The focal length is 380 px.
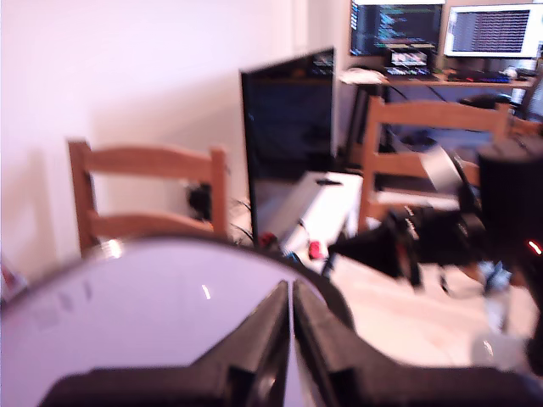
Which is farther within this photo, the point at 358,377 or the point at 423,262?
the point at 423,262

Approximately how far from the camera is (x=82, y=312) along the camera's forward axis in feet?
0.872

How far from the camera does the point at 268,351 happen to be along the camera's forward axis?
0.086 m

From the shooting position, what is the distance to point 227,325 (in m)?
0.247

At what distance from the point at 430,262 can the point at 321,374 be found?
416 mm

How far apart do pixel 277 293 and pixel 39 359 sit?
0.189 meters

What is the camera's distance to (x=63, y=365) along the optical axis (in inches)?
8.83

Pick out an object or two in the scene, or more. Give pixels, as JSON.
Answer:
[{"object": "black screen", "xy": [288, 119]}]

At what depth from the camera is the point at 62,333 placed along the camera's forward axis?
0.811 ft

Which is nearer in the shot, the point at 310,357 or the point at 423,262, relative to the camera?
the point at 310,357

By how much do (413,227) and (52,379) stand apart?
1.265 ft

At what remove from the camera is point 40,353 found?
0.232m

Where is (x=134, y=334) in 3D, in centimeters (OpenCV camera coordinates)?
(-8.9, 8.4, 24.5)

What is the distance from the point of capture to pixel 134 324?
253 millimetres

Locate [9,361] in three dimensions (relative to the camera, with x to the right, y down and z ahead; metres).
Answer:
(-0.156, 0.094, 0.225)

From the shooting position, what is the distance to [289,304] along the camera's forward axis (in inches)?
4.52

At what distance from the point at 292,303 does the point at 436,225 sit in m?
0.385

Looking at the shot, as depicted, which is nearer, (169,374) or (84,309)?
(169,374)
